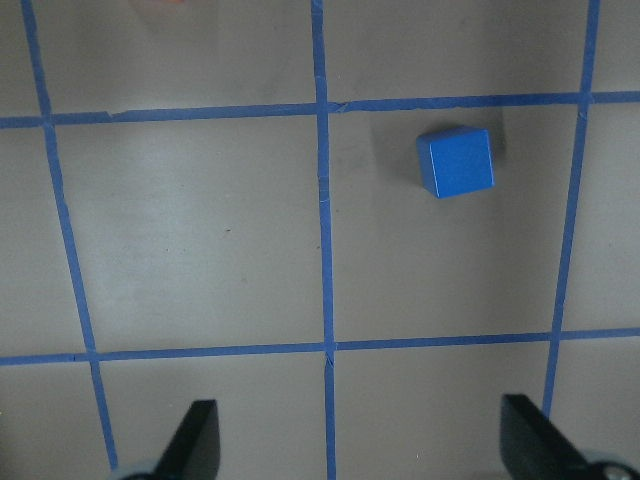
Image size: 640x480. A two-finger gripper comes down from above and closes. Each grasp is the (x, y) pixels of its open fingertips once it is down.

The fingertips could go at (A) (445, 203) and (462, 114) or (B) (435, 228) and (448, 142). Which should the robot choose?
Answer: A

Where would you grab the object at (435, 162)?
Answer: [[441, 119], [459, 200]]

